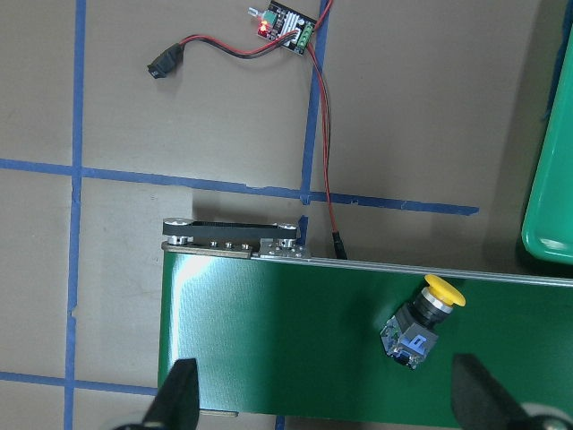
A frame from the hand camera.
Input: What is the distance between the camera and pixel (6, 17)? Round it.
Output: Close to 16 inches.
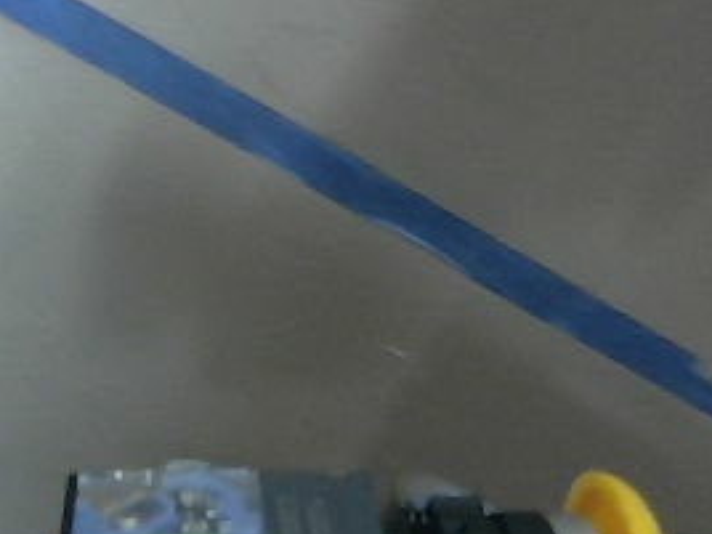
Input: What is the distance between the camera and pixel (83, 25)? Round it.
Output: Close to 9 inches.
